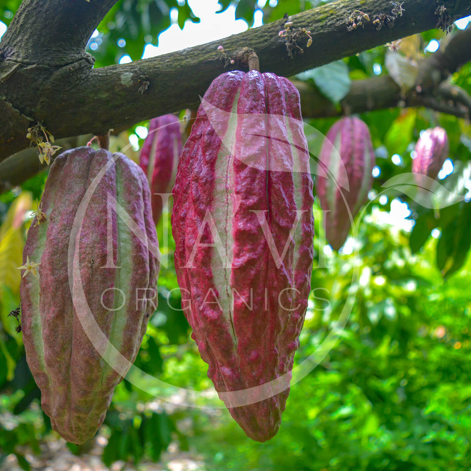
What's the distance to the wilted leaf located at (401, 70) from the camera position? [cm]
Estimated at 82.7 cm.
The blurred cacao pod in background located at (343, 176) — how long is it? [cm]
Approximately 14.9 cm.
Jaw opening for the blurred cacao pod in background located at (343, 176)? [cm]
6.2 cm, roughly.
